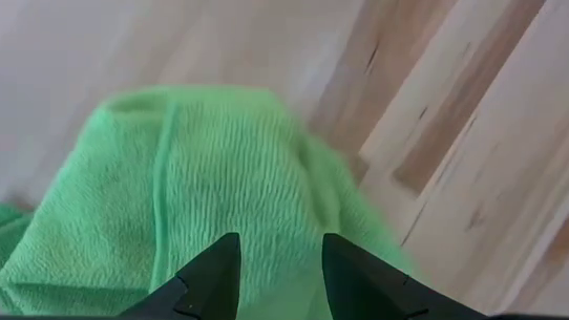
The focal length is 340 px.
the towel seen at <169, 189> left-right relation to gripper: left
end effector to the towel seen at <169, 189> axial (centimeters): 2.5
